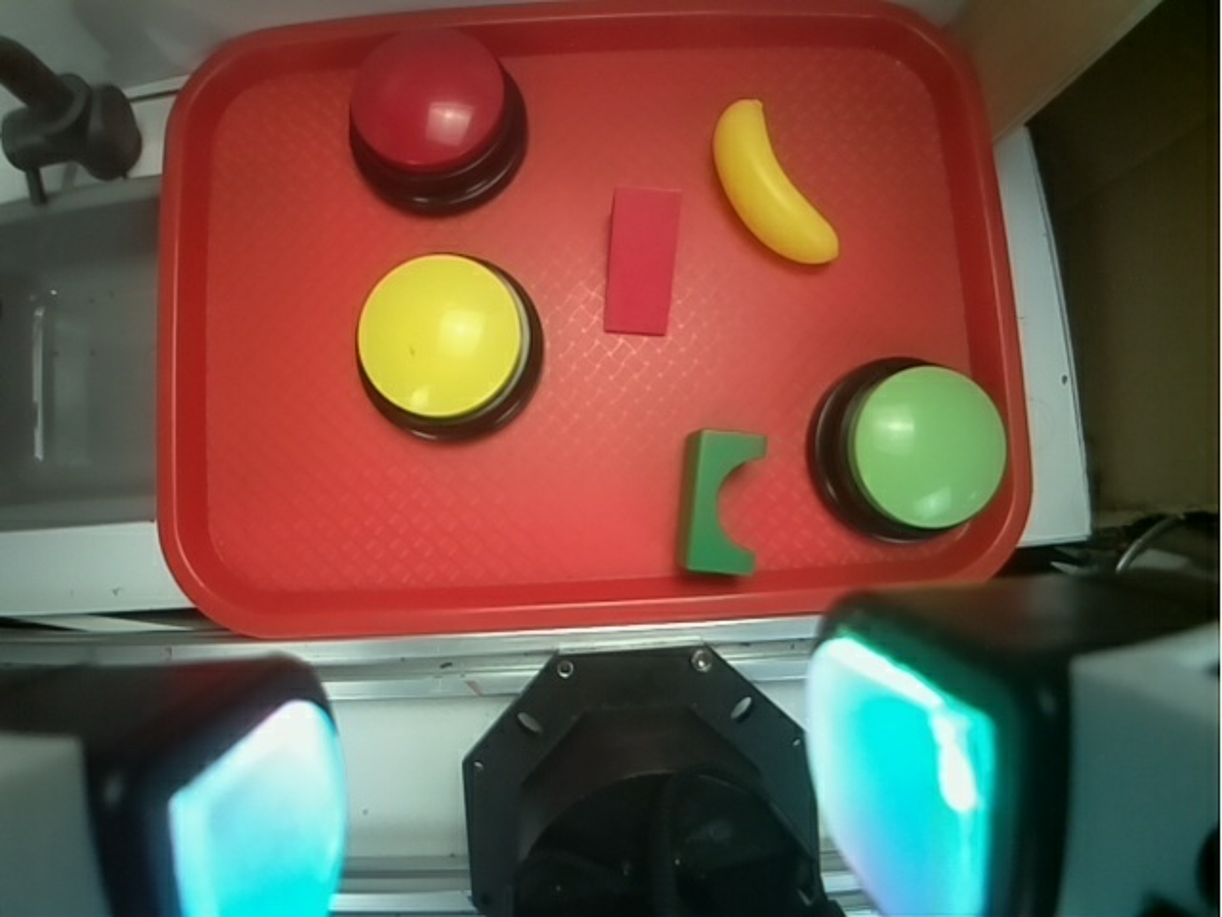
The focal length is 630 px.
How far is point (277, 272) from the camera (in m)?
0.298
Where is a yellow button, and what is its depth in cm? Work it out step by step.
Position in the image: (443, 333)
Endpoints: (382, 395), (499, 278)
Span in the image = √((499 - 382)² + (395 - 278)²) = 165 px
Real span ≈ 6.9 cm
Distance = focal length × real span / span in the image = 630 × 6.9 / 165 = 26.3 cm
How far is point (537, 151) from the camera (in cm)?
30.2
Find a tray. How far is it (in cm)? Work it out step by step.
Position in the image: (312, 520)
Endpoints: (160, 336), (1009, 291)
Span in the image = √((1009 - 160)² + (336 - 291)²) = 850 px
Real span ≈ 39.8 cm
Distance = focal length × real span / span in the image = 630 × 39.8 / 850 = 29.5 cm
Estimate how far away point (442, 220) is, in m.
0.300
